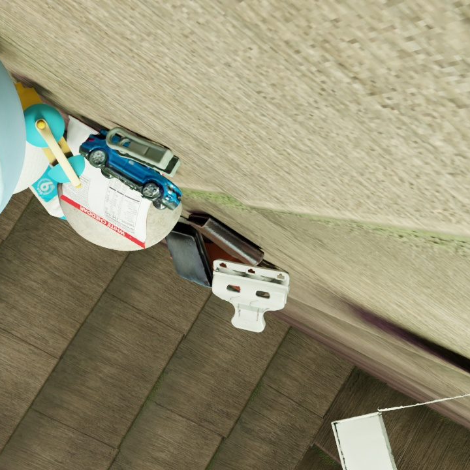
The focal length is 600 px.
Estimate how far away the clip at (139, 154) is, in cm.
56.4
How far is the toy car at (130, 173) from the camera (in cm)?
62.7
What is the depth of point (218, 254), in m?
1.079
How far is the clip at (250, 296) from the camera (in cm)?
99.0
